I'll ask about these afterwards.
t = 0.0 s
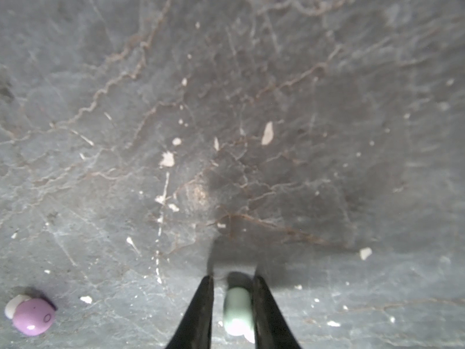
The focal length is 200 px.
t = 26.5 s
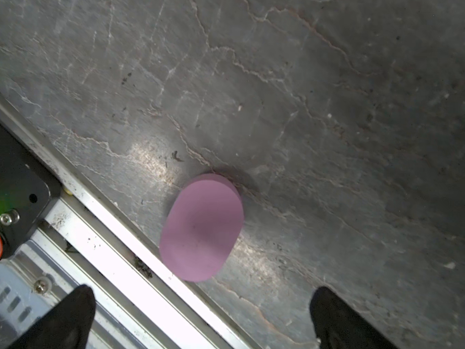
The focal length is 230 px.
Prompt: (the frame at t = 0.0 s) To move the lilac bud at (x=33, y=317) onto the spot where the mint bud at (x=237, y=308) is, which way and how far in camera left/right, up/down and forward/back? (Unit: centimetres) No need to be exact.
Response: 12 to the right, then 2 up, then 3 back

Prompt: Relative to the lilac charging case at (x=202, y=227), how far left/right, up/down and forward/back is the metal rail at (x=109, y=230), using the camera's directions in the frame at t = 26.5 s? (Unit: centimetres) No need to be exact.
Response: 7 to the left, then 1 down, then 4 forward

